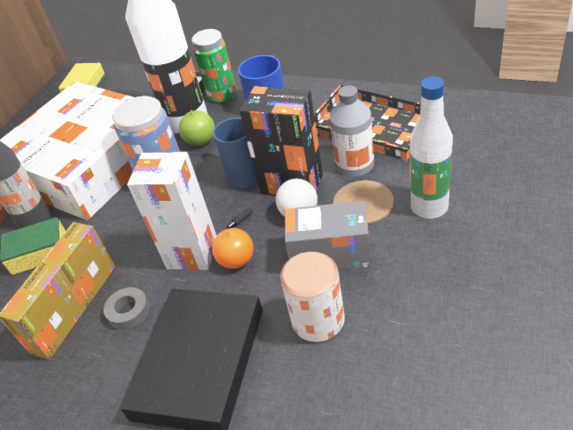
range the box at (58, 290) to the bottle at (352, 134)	50.0 cm
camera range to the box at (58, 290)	86.8 cm
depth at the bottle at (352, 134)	97.9 cm
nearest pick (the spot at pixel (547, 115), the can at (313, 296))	the can at (313, 296)
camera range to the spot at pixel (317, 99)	121.7 cm
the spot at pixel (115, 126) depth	101.8 cm
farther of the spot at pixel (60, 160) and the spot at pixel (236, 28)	the spot at pixel (236, 28)
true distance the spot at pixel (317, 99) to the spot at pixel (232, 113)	17.2 cm
